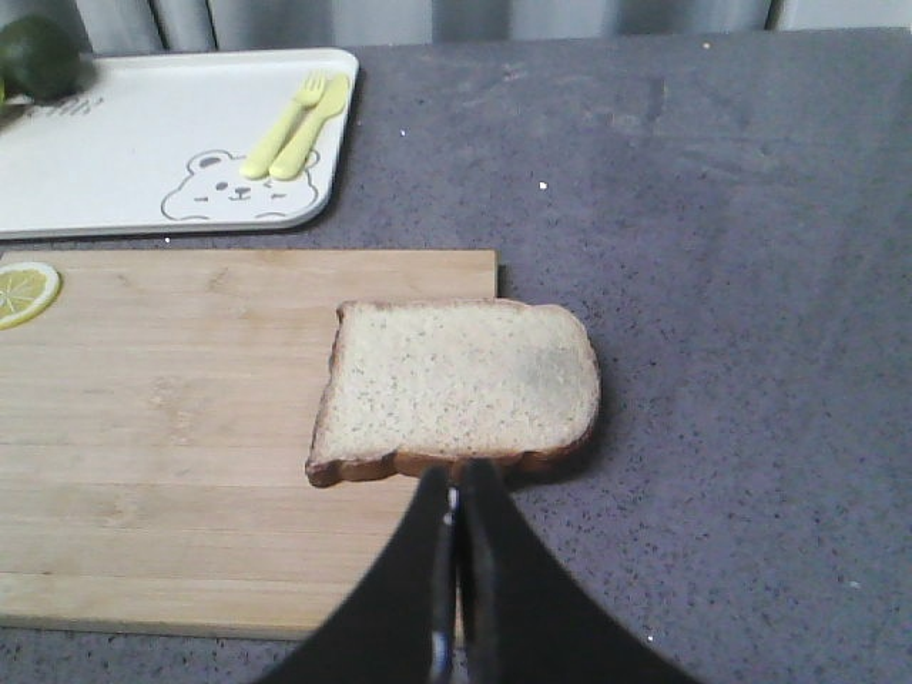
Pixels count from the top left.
left/right distance from the fingertips to the cutting board @ <163, 512>

left 5.4 inches

Please say distance from gripper finger tip until the bread.

9.2 inches

Along the approach vector, what's the offset from the TCP to the cutting board @ <163, 512>?

6.9 inches

